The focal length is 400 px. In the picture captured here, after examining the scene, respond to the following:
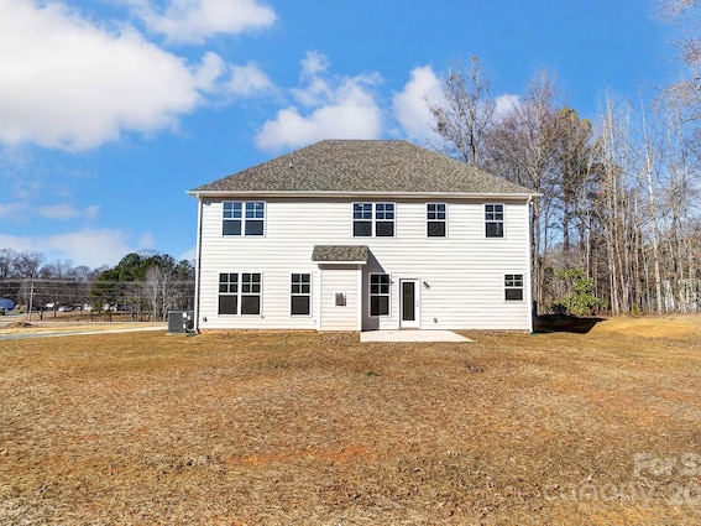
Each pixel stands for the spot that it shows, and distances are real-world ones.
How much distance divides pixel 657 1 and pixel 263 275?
14.6 m

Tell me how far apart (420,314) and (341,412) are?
10.0m

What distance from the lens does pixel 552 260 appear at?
26.9 meters

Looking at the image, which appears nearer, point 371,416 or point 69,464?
point 69,464

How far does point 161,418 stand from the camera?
17.1 ft

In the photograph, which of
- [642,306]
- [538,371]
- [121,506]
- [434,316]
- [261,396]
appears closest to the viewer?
[121,506]

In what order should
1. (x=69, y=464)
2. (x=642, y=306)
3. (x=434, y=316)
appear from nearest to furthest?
(x=69, y=464)
(x=434, y=316)
(x=642, y=306)

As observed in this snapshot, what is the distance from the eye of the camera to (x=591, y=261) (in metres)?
24.9

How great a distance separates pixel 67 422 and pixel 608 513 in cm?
589

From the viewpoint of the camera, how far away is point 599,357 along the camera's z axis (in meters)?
9.77

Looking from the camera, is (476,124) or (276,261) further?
(476,124)

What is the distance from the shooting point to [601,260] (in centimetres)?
2486

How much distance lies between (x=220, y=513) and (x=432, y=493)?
164cm

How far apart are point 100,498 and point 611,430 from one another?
530cm

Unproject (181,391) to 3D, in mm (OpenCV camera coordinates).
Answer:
(-2740, 2084, 6601)

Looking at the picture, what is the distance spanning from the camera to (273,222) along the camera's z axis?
15211 millimetres

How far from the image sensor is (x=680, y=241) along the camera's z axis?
21726 millimetres

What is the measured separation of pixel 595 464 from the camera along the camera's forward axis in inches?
148

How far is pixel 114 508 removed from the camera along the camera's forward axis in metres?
3.07

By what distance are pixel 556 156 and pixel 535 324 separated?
11587mm

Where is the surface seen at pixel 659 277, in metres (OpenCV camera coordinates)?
(17.32, 0.83, 21.76)

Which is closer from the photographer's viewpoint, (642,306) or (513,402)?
(513,402)

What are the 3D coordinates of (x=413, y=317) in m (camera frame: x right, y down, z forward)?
(2.39, 2.05, 15.04)
